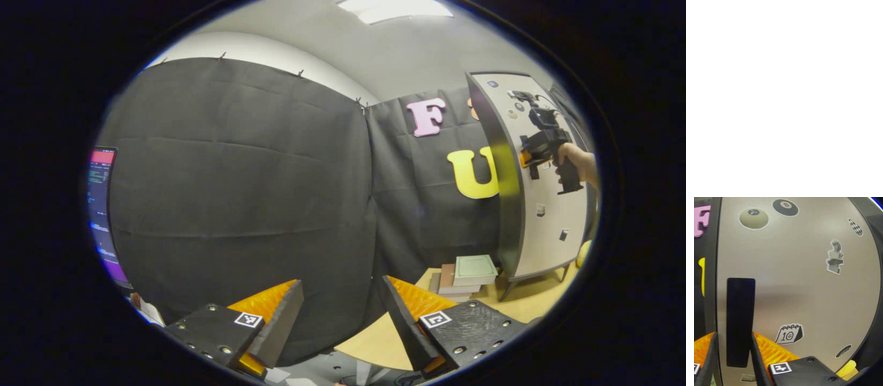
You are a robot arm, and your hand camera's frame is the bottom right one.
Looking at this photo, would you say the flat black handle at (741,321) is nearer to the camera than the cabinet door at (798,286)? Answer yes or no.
Yes.

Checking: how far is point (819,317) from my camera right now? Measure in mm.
181mm.

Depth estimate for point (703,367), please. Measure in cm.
5.0cm.

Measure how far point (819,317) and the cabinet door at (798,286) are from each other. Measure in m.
0.071m.

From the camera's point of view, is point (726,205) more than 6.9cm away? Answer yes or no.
Yes.

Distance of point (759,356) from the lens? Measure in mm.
85mm.

